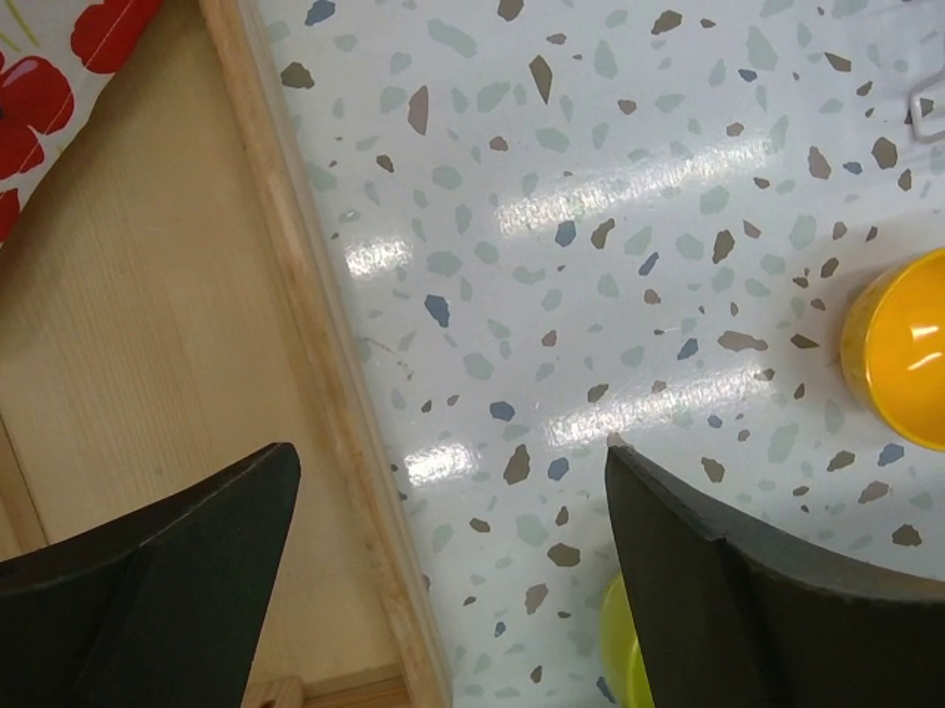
[INFO] Euclidean distance to the bowl near [894, 331] from fingertips: 31.6 centimeters.
